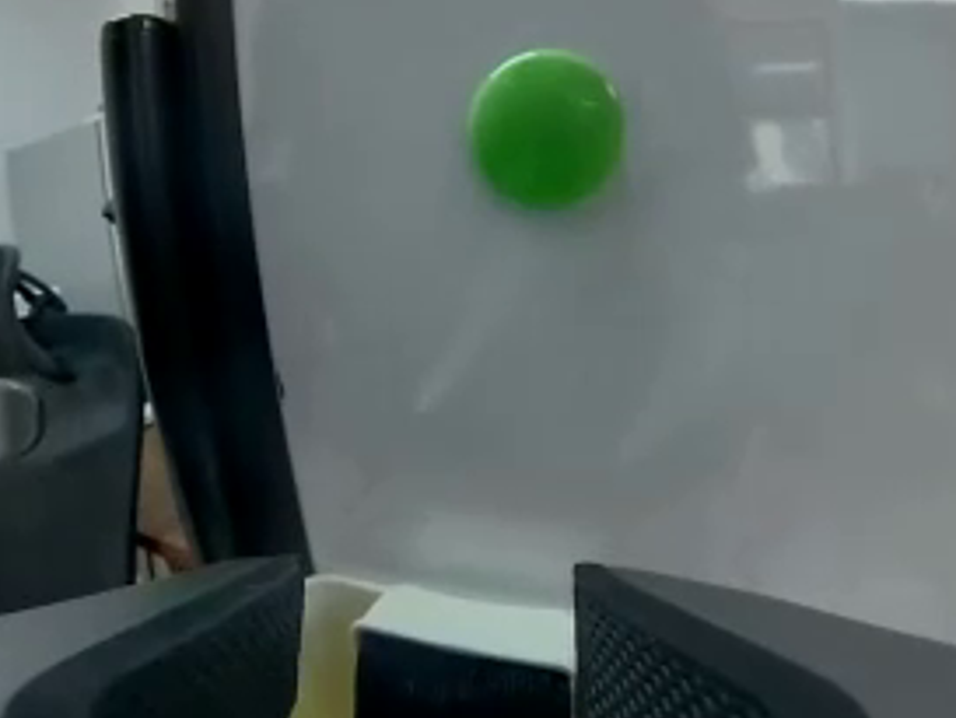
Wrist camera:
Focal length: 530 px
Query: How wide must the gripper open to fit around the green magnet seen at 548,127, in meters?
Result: Around 0.033 meters.
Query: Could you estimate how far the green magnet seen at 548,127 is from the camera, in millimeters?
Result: Around 104 millimeters.
